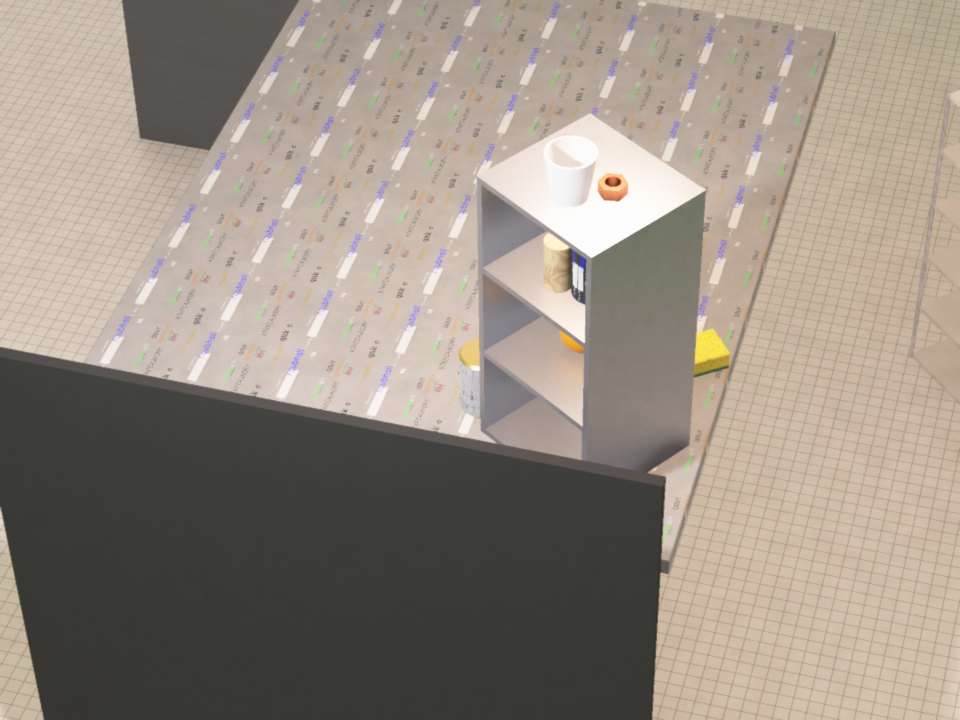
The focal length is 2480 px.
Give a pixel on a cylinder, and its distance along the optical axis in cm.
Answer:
(556, 265), 360.0 cm

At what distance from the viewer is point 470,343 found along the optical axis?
3.906 meters

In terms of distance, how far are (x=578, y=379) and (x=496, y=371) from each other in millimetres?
159

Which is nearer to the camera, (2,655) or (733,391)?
(2,655)

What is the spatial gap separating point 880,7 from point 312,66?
1.940 meters

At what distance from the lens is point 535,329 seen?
3.828 meters

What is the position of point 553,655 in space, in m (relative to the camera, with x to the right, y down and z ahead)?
(0.110, 0.441, 3.710)

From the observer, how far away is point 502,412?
3.915 meters

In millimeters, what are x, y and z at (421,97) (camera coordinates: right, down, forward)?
(-108, -482, 4565)

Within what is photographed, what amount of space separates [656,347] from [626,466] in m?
0.221

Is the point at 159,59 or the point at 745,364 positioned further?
the point at 159,59

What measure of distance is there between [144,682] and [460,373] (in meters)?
0.736

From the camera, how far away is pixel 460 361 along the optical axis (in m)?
3.882

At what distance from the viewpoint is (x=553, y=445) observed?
387.8cm

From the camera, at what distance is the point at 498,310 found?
376.4cm

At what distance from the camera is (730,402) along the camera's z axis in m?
5.038

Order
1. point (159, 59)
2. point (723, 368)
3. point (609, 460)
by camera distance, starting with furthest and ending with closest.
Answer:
point (159, 59) > point (723, 368) > point (609, 460)

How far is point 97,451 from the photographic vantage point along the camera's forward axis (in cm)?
369.4
